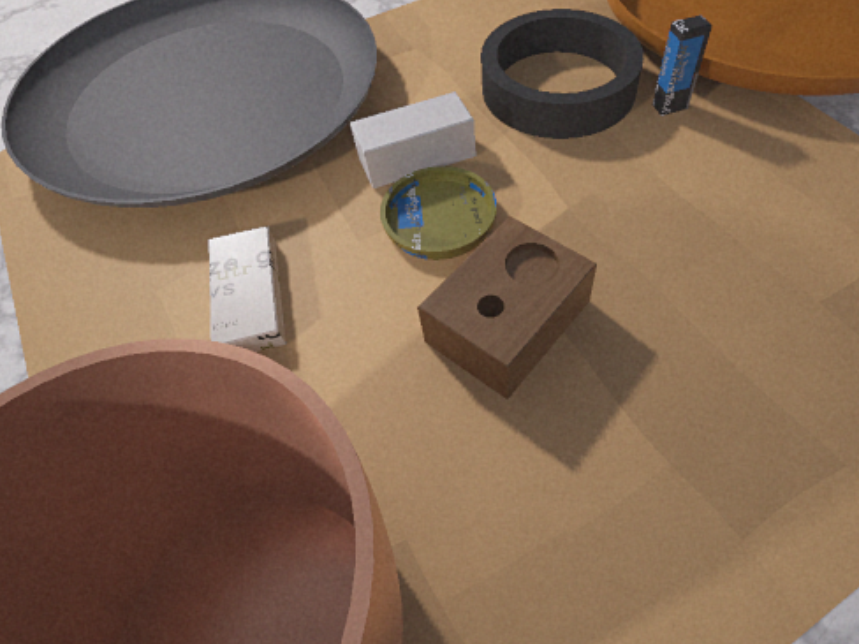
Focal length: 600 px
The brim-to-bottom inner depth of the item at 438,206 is 0.3 in.
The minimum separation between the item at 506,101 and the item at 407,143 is 0.9 in.
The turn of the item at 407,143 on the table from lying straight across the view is 20°.
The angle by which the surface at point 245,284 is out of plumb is 90°.
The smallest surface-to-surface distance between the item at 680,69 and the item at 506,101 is 0.4 in.
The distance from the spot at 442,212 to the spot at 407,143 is 1.6 in.
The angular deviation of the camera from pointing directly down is 34°.
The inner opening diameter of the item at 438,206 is 2.1 in.
